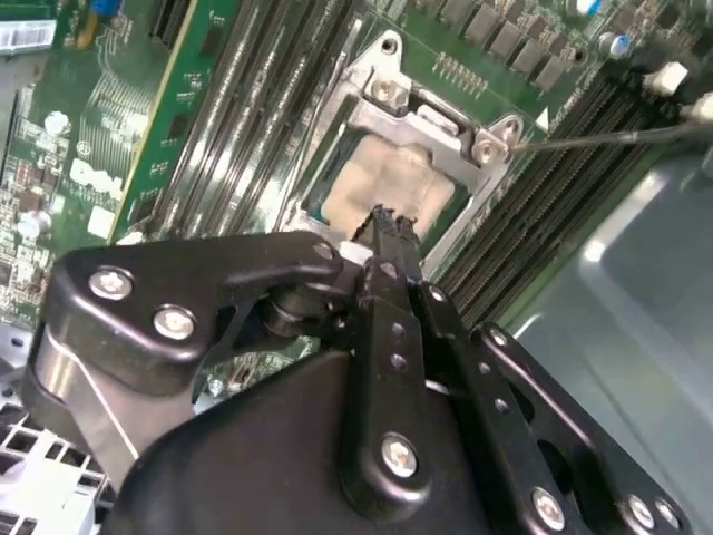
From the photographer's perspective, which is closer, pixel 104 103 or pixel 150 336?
pixel 150 336

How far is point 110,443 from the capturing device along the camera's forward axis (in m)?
0.061

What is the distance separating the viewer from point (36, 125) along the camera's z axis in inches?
6.36

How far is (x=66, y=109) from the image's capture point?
0.522ft

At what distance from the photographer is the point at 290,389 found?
7.2 cm

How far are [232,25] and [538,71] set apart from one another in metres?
0.107

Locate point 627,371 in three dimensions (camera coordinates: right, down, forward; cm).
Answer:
(9.8, 3.8, 15.6)

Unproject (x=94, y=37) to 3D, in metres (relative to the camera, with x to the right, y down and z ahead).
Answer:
(-0.088, -0.077, 0.148)

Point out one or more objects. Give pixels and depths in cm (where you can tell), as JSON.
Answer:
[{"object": "cpu cover", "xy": [437, 122], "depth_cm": 16.1}, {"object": "thin wire locking lever", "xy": [607, 136]}]

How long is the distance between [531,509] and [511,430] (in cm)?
1.6

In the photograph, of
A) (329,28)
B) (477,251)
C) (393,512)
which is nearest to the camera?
(393,512)

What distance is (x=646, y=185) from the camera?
18.3 centimetres

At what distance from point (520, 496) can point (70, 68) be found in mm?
183

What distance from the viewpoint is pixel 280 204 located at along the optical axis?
18.0cm

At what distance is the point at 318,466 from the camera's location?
62 millimetres

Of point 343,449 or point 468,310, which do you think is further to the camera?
point 468,310

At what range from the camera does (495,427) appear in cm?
7.7

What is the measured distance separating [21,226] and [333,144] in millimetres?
127
